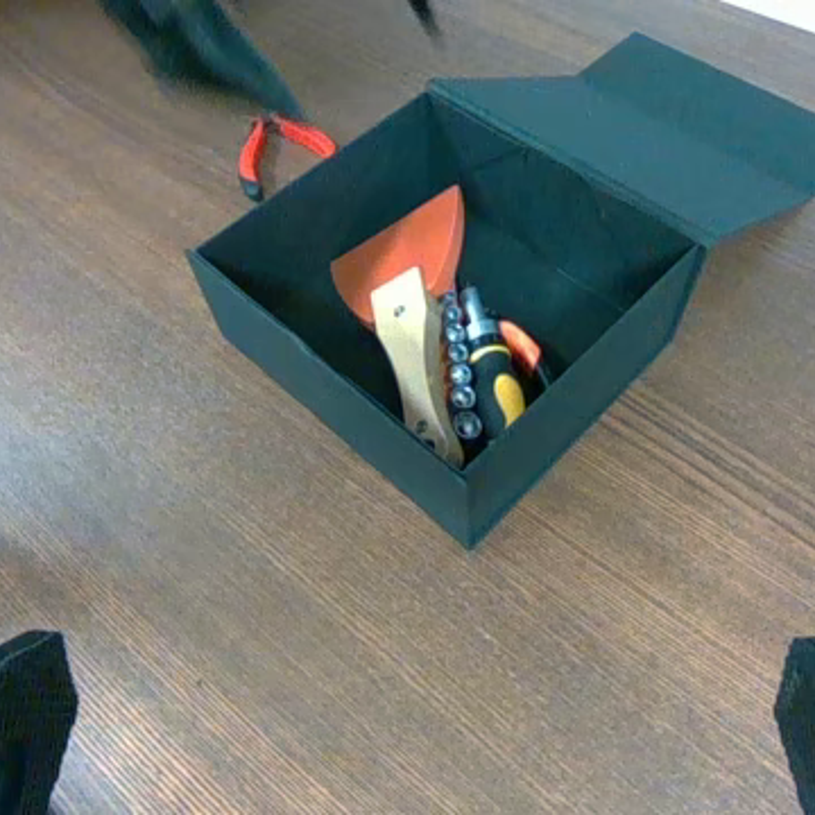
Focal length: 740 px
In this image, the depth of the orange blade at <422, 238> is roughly 43.4 cm.
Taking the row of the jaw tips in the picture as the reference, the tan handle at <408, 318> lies above it.
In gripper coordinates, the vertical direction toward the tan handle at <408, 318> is down.
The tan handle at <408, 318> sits 32.3 cm from the gripper's fingertips.
